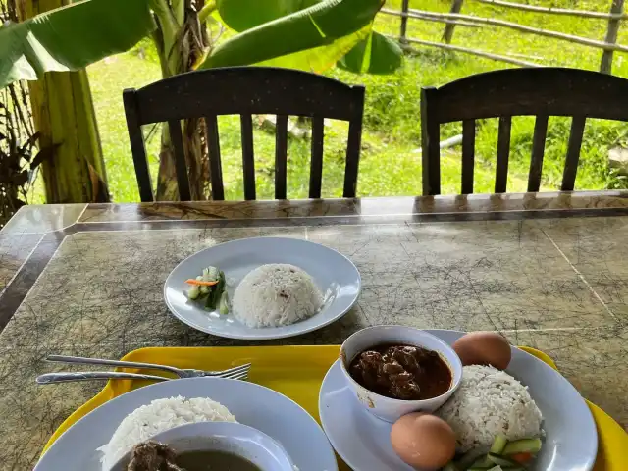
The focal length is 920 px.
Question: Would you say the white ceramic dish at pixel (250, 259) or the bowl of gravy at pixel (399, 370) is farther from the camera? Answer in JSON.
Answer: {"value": "white ceramic dish"}

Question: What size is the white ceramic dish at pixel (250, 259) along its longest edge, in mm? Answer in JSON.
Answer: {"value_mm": 229}

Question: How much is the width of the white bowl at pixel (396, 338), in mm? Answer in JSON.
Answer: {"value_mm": 114}

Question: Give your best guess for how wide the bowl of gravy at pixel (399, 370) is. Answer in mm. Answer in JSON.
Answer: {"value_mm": 112}

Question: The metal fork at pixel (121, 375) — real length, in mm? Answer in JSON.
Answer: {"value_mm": 207}

